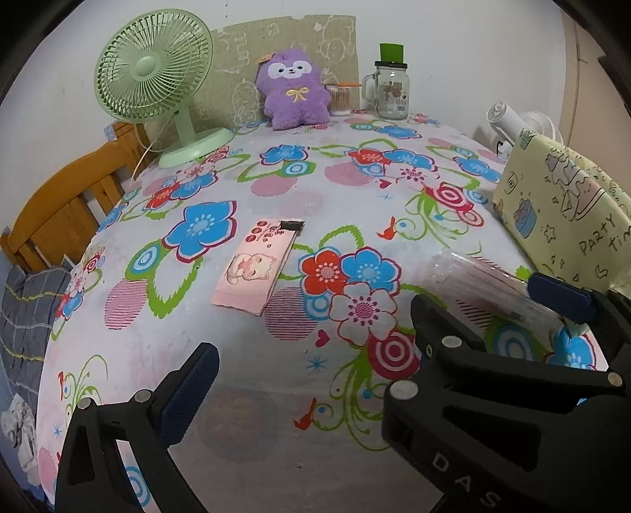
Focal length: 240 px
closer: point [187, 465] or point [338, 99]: Point [187, 465]
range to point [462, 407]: 0.047 m
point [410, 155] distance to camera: 0.292 m
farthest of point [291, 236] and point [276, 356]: Point [291, 236]
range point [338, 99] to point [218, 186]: 0.366 m
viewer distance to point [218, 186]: 0.271 m
